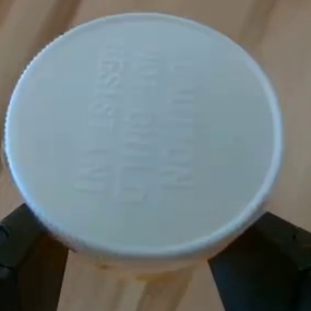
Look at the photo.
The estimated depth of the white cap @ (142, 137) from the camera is 6 cm.
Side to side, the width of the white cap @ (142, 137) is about 5 cm.
